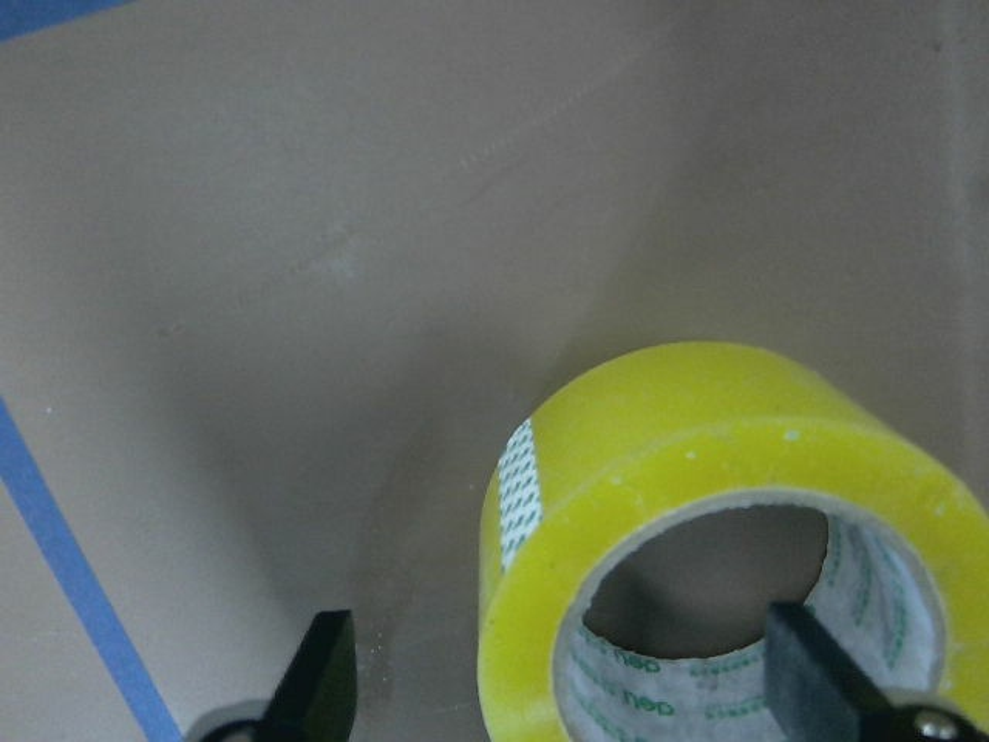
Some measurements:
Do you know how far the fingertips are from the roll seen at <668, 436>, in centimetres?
roughly 5.9 cm
